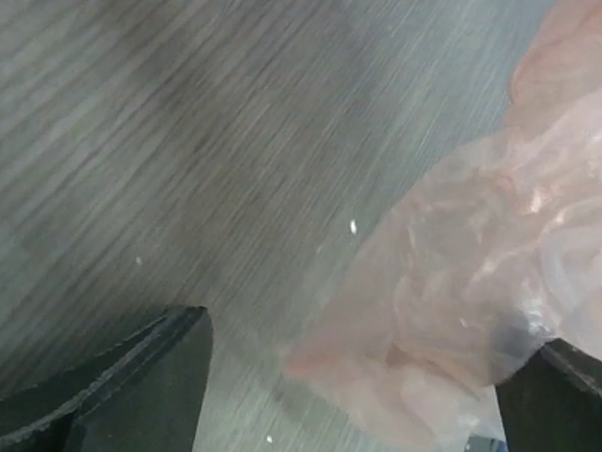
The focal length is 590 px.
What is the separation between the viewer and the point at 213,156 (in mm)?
162

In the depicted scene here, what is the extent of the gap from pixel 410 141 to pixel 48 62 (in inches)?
6.49

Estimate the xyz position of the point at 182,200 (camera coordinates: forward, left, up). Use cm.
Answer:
(15.4, 3.0, 0.6)

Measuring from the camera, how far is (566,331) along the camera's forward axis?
12.3 centimetres

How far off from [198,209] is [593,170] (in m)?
0.098

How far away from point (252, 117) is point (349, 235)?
0.065m

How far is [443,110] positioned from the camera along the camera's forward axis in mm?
284

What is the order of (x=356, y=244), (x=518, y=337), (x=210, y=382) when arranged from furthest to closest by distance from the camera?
(x=356, y=244)
(x=210, y=382)
(x=518, y=337)

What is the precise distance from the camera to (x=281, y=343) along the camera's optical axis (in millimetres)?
189

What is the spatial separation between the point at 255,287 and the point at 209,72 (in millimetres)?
62

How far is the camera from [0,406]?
90 millimetres

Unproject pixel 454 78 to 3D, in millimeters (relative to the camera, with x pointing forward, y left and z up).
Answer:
(292, -77, 74)

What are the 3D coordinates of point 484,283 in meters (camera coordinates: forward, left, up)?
(0.123, -0.039, -0.012)

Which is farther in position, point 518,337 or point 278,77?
point 278,77

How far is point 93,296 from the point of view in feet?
0.443

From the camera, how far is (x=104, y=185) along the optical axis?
136 millimetres

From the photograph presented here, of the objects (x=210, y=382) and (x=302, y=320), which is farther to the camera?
(x=302, y=320)

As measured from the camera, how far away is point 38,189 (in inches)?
4.89

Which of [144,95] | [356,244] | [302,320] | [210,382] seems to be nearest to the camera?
[144,95]

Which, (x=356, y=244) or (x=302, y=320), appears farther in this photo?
(x=356, y=244)

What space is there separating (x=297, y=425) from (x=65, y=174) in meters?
0.115

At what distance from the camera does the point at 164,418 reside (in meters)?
0.117
